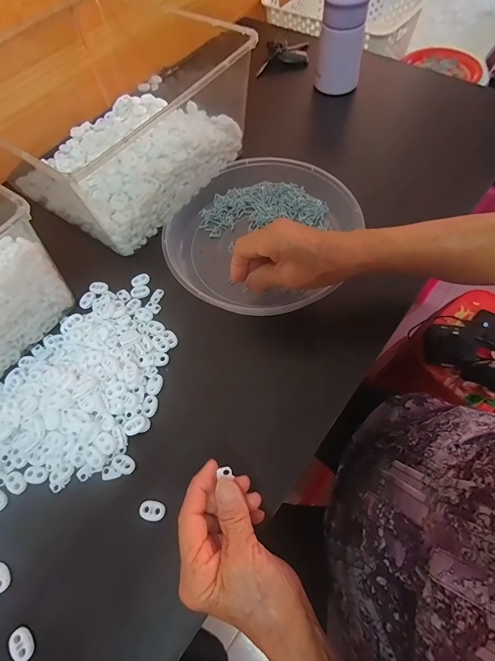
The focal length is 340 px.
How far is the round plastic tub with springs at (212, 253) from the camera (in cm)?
42.7
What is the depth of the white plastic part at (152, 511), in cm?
30.8
